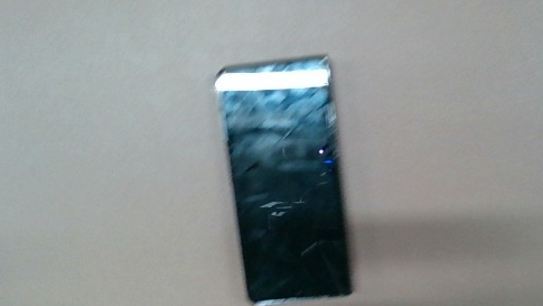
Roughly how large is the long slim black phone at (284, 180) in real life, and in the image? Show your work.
True size ≈ 15.8 cm
Endpoints: (271, 61), (297, 298)
Size in the image = √((297 - 271)² + (298 - 61)²) = 238 px
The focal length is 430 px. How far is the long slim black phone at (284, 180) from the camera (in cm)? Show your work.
Distance = focal length × true size / size in the image = 430 × 15.8 / 238 = 28.5 cm
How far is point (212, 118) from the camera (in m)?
0.29
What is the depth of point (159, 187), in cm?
29.6
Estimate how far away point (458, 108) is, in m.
0.29
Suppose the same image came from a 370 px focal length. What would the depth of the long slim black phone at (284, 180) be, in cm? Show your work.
Distance = focal length × true size / size in the image = 370 × 15.8 / 238 = 24.6 cm
